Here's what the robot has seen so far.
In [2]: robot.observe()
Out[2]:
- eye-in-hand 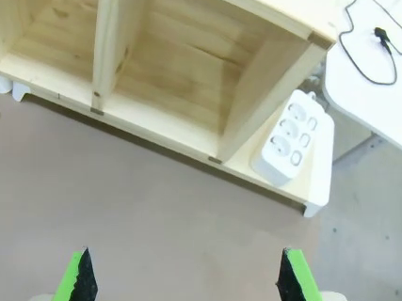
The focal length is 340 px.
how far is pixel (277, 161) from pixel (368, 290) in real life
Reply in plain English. approx 153.6 cm
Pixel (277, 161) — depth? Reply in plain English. Roughly 50.7 cm from the viewpoint.
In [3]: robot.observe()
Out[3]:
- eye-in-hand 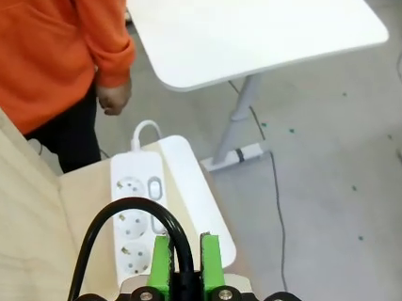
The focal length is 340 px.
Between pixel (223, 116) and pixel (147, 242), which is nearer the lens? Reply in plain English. Pixel (147, 242) is closer.
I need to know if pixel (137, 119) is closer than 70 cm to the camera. no
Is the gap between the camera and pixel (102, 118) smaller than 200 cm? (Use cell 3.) yes
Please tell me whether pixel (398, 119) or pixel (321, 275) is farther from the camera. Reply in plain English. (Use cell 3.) Pixel (398, 119) is further.
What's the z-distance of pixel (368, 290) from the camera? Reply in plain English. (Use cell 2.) Looks like 159.4 cm.
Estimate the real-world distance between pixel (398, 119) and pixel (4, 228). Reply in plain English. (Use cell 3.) The distance is about 202.9 cm.
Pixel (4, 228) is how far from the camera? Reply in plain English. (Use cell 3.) I'd say 19.5 cm.
